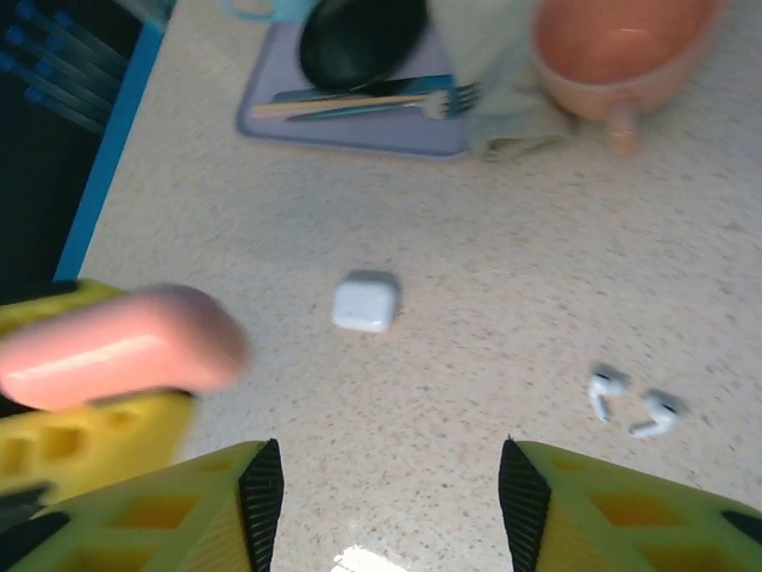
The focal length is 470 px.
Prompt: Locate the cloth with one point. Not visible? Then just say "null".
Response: (489, 72)

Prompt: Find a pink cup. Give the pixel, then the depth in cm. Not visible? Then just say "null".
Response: (619, 48), 35.7cm

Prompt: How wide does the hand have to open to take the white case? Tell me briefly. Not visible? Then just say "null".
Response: A grasp on the white case requires a jaw opening of about 5.4cm.

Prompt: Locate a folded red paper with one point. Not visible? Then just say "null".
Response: null

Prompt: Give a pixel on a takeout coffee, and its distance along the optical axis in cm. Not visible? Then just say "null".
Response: null

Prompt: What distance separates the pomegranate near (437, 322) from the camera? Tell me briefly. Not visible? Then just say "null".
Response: null

